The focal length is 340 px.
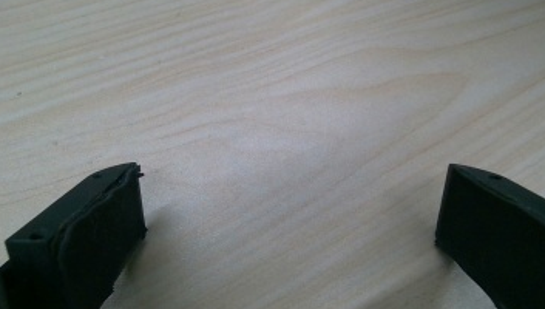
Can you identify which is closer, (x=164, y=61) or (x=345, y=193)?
(x=345, y=193)

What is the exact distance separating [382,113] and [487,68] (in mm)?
48

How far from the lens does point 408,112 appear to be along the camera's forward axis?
0.396 ft

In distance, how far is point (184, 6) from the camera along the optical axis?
14.5cm

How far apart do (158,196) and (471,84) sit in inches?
4.70

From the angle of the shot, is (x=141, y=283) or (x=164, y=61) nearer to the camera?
(x=141, y=283)

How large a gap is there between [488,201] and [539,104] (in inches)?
3.06

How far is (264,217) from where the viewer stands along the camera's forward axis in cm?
10.1

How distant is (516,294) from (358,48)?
9.9 cm

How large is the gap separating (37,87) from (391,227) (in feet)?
0.440

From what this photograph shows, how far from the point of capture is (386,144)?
114mm

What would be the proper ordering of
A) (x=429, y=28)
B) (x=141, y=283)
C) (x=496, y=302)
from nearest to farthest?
(x=496, y=302) → (x=141, y=283) → (x=429, y=28)

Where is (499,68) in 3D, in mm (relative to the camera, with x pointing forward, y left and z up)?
(131, -87, 33)

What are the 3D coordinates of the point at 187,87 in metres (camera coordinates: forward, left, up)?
(0.124, 0.032, 0.025)

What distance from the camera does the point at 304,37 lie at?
137mm

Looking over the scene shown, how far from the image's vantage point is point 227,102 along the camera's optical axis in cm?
12.1

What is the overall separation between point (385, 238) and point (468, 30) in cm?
9.9

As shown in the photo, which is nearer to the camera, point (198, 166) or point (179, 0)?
point (198, 166)

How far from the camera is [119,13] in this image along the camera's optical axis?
14.3 cm

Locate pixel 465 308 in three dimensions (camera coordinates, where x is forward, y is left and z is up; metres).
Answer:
(0.090, -0.052, -0.042)

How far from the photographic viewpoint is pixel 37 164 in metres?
0.108

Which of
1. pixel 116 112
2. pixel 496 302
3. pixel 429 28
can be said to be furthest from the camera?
pixel 429 28

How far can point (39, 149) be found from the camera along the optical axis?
110 millimetres
